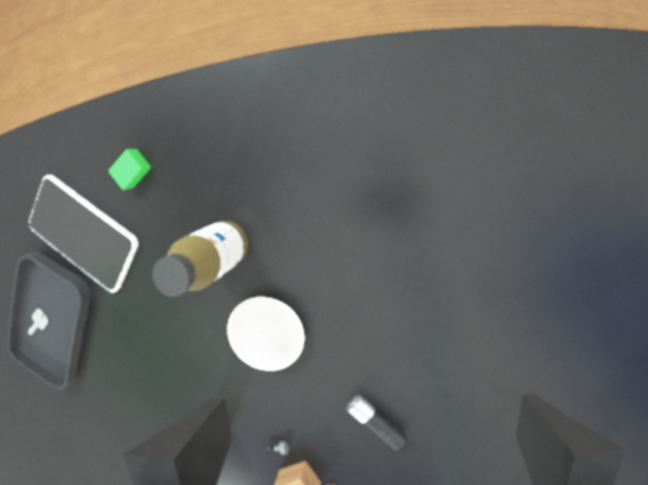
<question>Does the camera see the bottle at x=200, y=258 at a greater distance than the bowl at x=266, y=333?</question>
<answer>no</answer>
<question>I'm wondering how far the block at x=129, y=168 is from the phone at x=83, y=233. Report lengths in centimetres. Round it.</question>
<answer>10</answer>
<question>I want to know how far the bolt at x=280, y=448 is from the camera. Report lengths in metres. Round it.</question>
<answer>0.47</answer>
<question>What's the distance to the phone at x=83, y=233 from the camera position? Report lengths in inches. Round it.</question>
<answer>18</answer>
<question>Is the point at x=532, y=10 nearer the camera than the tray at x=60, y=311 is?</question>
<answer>no</answer>
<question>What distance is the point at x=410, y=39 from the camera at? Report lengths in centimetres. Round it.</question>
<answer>38</answer>
